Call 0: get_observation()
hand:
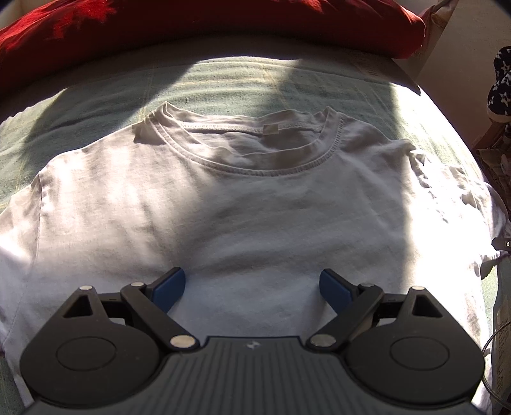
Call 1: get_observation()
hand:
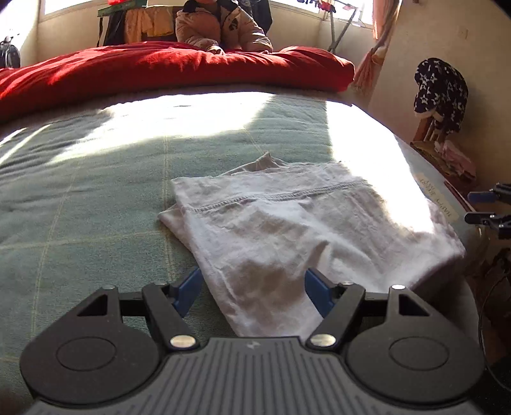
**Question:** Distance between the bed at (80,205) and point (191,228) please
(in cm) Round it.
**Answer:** 17 cm

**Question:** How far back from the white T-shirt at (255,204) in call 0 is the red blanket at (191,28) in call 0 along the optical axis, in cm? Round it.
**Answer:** 12 cm

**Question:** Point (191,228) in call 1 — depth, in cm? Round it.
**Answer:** 24 cm

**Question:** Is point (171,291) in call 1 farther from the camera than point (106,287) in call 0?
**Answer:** nope

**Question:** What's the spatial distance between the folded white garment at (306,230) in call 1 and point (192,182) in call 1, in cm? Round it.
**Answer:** 15 cm

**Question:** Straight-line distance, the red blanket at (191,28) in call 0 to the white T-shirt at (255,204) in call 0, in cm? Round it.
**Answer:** 35 cm

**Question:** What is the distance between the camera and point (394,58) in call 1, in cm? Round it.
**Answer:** 131 cm

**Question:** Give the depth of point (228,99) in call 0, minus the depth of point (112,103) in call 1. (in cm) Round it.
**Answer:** -28 cm

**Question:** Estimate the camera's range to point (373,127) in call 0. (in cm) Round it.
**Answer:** 25 cm

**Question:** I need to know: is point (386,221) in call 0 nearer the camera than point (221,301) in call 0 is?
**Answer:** nope

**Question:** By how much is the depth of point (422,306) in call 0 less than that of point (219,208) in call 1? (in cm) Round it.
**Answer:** 19 cm

